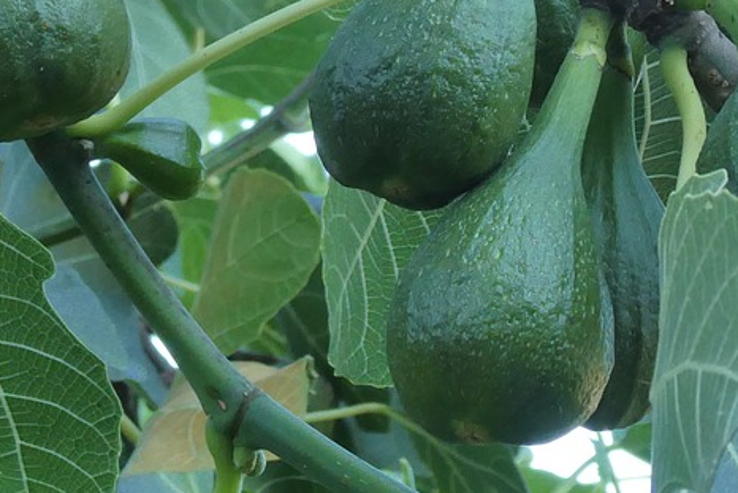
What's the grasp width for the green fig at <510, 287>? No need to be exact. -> ~0.04 m
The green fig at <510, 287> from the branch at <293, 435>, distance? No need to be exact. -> ~0.06 m
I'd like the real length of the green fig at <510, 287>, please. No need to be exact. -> ~0.07 m
